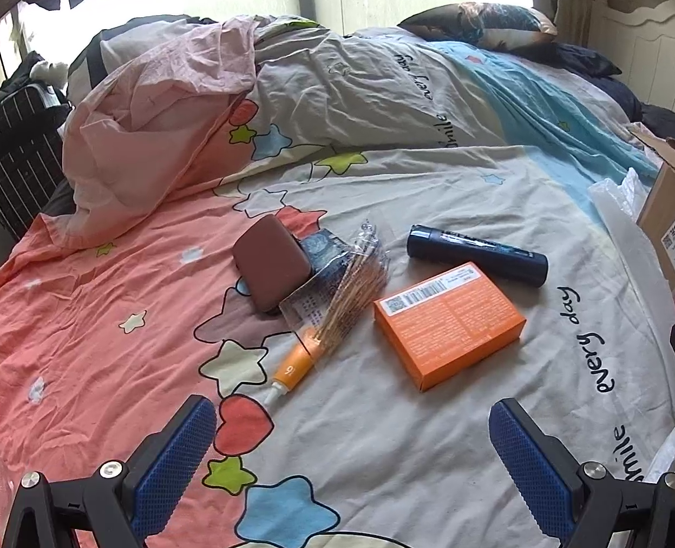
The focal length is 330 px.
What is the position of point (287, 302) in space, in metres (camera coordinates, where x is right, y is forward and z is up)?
(-0.042, 0.276, -0.023)

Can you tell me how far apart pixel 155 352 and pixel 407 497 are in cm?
23.7

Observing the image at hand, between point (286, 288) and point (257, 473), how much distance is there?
14.9cm

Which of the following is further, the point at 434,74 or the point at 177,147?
the point at 434,74

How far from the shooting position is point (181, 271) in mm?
325

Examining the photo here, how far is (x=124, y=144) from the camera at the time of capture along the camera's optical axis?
0.365 metres

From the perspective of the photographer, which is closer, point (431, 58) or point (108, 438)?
point (108, 438)

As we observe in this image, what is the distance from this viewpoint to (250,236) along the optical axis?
32.7 centimetres

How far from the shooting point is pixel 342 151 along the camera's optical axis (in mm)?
451

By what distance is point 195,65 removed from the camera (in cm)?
38.5

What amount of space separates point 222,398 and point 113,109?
0.431m

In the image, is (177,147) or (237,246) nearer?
(237,246)

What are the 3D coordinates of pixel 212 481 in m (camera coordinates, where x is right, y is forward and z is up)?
(-0.090, 0.188, -0.142)

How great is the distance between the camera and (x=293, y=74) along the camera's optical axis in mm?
441

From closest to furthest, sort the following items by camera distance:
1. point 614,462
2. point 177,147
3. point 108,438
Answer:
point 614,462 → point 108,438 → point 177,147

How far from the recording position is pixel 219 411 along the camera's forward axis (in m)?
0.225

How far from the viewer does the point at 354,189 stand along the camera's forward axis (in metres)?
0.404

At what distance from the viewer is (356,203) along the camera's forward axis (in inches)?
15.08

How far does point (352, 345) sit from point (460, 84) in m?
0.475

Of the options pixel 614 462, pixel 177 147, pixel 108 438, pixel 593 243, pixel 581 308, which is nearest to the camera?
pixel 614 462

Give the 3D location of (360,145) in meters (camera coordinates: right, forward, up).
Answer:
(0.031, 0.449, 0.183)

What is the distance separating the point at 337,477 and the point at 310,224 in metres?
0.254

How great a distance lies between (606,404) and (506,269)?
150 mm
